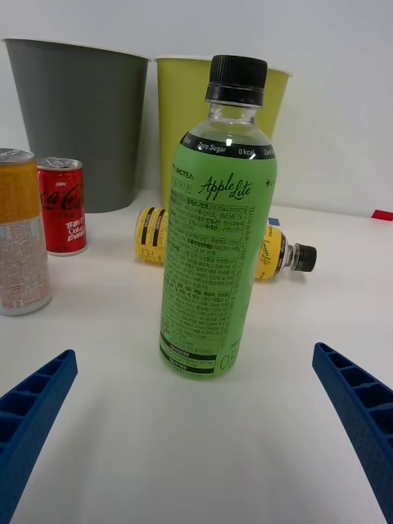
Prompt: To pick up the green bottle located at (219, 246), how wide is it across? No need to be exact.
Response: 60 mm

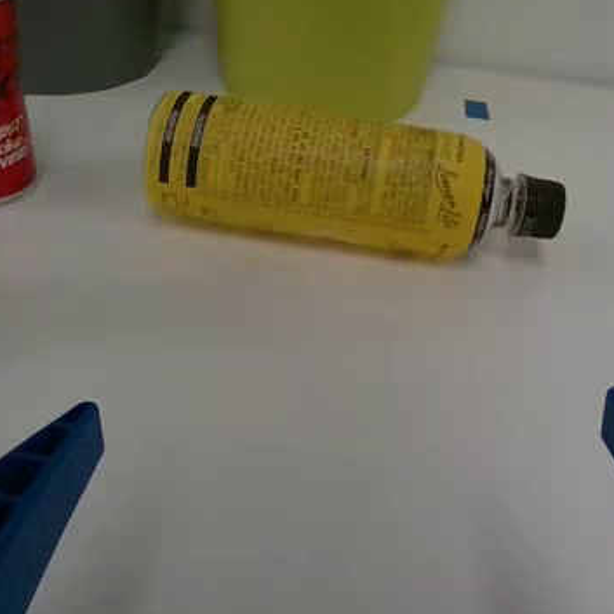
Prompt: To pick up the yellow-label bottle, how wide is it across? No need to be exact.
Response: 63 mm

